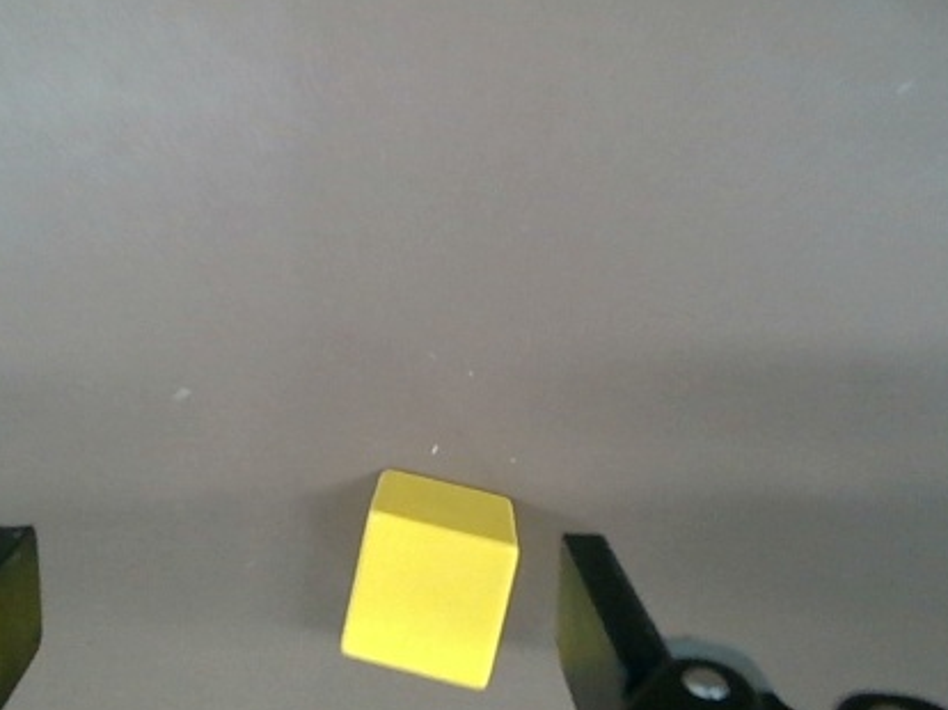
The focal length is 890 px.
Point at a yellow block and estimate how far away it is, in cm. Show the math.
Pixel: (438, 550)
Endpoints: (412, 671), (456, 486)
Apparent span = sqrt((456 - 412)^2 + (671 - 486)^2) = 190 px
Physical span ≈ 6.2 cm
Distance = focal length * physical span / apparent span = 890 * 6.2 / 190 = 29.0 cm
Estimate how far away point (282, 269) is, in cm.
33.3
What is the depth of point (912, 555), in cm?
30.8
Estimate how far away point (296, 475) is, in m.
0.335
